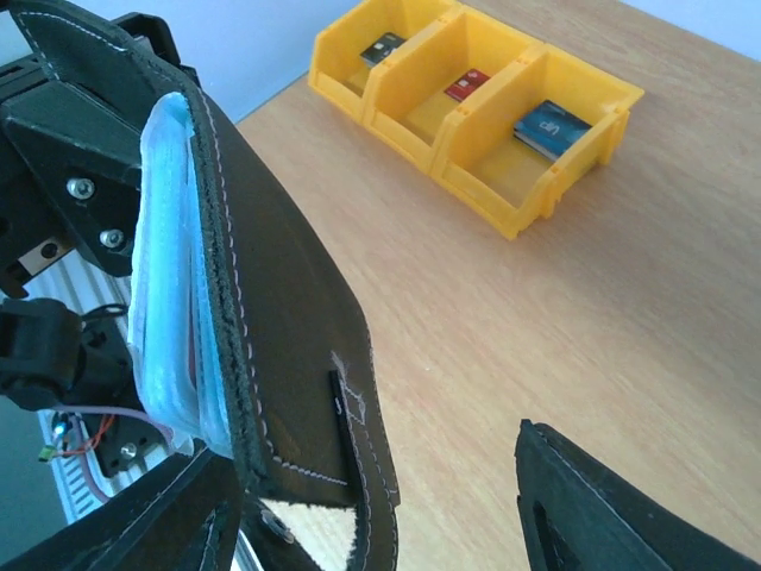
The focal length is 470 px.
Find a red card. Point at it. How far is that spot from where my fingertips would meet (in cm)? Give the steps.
Where the fingertips would meet: at (380, 447), depth ≈ 9.5 cm
Red card: at (471, 77), depth ≈ 59.6 cm
Ahead = object depth - fingertip depth = 59.6 - 9.5 = 50.1 cm
Right of the fingertips ≈ 12.0 cm
Down from the fingertips ≈ -29.5 cm
Total distance = √(ahead² + right² + down²) = √(50.1² + 12.0² + (-29.5)²) = 59.4 cm
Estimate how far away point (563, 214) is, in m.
0.485
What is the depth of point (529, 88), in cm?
50.8
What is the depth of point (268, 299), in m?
0.082
